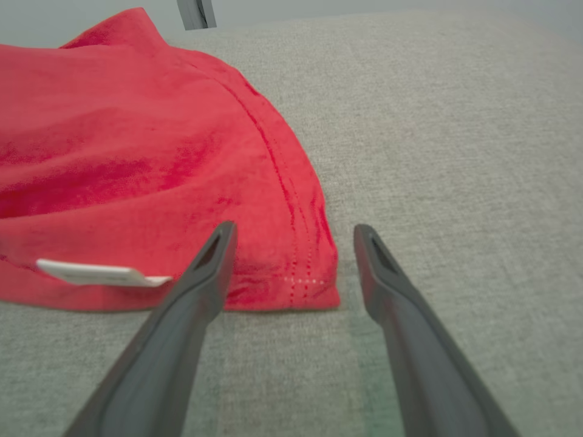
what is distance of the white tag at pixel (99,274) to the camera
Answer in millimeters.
102 mm

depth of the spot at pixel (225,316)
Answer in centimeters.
10.9 cm

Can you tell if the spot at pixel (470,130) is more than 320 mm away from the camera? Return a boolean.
False

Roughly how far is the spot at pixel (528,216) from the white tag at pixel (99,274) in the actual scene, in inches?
6.7 in

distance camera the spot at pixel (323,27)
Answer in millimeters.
280 mm

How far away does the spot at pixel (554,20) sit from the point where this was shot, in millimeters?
559 mm

